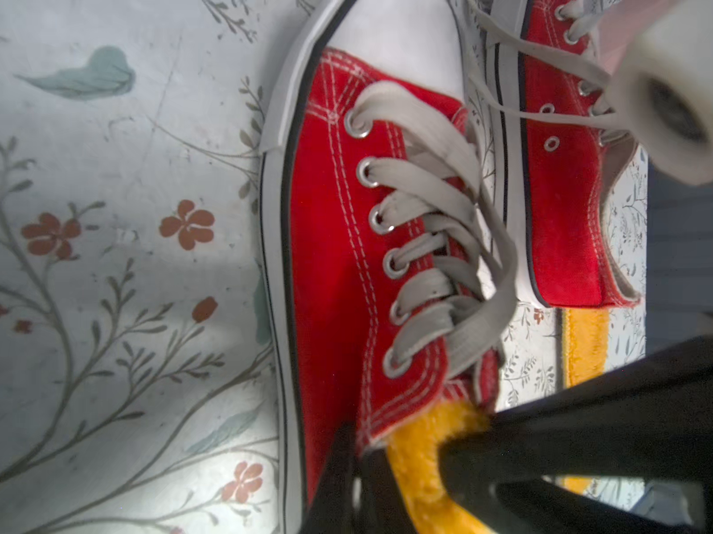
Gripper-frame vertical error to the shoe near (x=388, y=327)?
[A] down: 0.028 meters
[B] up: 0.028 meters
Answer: B
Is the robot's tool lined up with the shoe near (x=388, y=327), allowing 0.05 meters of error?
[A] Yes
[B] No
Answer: A
